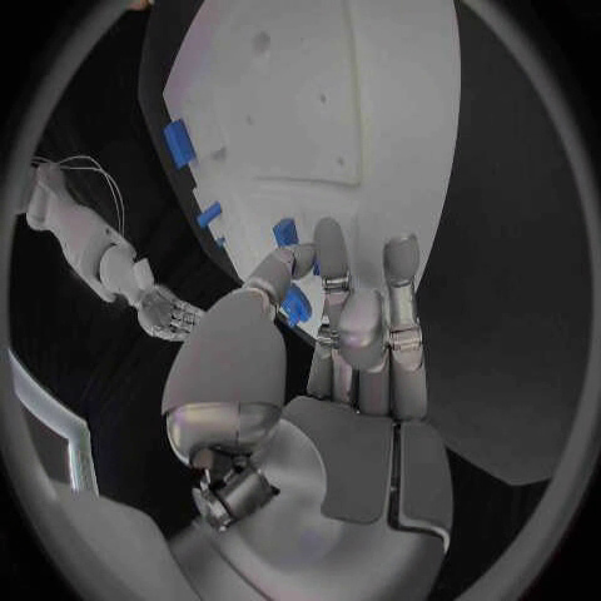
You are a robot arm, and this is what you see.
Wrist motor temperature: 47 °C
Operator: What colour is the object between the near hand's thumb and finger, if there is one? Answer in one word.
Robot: Blue
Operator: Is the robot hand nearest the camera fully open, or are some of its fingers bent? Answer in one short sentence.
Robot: Some of its fingers are bent, so it is partly closed.
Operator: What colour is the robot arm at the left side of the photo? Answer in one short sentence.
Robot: The arm is white or light grey.
Operator: Pixel (x=367, y=268) is how far from the camera, in inches? No need to be exact. Number only.
Robot: 5
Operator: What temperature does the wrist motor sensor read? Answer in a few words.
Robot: 47 °C
